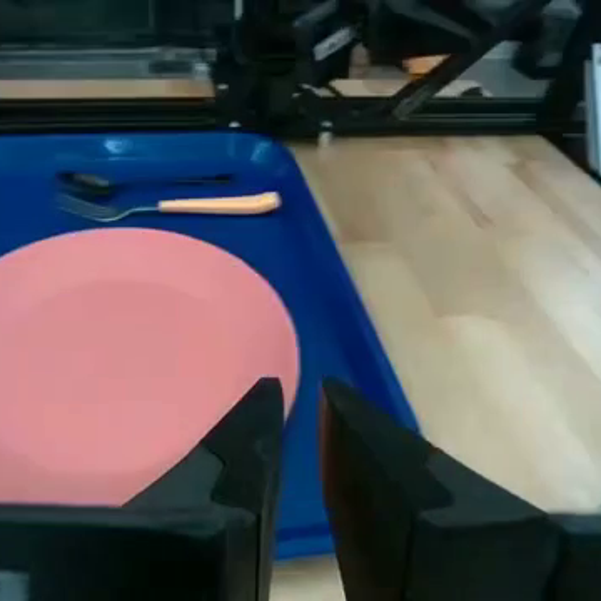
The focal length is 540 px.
I'm aiming for the plate located at [92, 361]: left or right from here?

left

would 22 inches of forward travel leave the gripper short of the plate located at [92, 361]
(Y/N)

N

